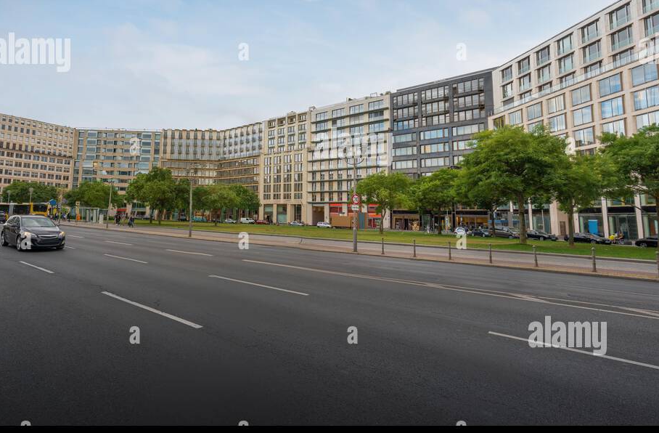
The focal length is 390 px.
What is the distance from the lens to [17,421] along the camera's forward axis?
13.4 feet

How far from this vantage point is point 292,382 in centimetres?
488

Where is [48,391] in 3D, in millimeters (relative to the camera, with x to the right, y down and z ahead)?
(-3097, 1919, 4724)

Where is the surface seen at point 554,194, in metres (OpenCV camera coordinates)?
(20.37, -2.05, 33.47)

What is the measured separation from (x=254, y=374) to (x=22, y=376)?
111 inches

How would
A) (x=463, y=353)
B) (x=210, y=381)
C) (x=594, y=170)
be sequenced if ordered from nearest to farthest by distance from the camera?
(x=210, y=381)
(x=463, y=353)
(x=594, y=170)

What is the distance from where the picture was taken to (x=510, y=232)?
5352 centimetres

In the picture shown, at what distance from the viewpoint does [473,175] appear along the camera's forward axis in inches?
1383

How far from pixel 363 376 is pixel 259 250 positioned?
20.7 m

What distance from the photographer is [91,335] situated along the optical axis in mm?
6755

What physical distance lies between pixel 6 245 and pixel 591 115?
213ft

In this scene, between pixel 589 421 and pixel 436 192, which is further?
pixel 436 192

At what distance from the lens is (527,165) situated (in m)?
32.2

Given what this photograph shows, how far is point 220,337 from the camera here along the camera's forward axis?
6.58 m

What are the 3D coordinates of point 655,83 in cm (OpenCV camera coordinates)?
(4136, -1675, 4494)

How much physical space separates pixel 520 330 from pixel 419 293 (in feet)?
12.3

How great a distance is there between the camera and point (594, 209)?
173ft

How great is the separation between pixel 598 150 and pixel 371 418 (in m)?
41.9

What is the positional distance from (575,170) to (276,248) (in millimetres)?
25235

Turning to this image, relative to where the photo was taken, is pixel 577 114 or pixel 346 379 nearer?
pixel 346 379

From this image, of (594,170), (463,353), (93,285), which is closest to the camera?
(463,353)

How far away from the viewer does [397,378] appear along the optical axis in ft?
16.6

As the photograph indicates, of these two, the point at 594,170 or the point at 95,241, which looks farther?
the point at 594,170
